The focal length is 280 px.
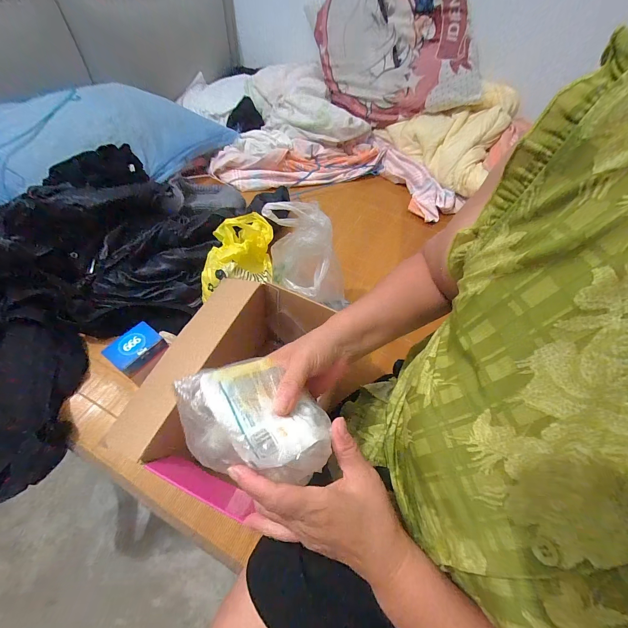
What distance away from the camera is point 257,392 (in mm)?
267

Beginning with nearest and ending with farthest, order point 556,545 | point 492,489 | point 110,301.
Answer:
point 556,545 → point 492,489 → point 110,301

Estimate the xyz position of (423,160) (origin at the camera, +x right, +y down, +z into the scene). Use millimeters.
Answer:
(371, -523, 966)

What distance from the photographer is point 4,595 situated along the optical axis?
2.193 ft

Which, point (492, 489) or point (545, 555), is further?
point (492, 489)

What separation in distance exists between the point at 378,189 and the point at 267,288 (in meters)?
0.71

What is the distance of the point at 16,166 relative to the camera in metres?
0.60

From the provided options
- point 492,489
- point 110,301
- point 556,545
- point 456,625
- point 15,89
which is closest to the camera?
point 556,545

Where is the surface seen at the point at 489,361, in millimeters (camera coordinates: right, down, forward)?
(120, 32, 194)

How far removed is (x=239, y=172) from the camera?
91.9 cm

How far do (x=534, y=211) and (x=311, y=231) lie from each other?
330 mm

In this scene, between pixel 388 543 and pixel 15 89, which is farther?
pixel 15 89

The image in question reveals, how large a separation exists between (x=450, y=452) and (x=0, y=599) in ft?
3.62

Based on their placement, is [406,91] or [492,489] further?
[406,91]

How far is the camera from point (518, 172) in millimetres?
184

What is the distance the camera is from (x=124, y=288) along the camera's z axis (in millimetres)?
604

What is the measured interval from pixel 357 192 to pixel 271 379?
0.85 m

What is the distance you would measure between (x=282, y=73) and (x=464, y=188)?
0.82 m

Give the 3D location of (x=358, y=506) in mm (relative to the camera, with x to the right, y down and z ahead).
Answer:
(38, 164, 242)

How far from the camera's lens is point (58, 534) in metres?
0.75

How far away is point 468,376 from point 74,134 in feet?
3.14

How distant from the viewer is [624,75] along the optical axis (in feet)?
0.47

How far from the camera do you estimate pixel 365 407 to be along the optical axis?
1.360ft
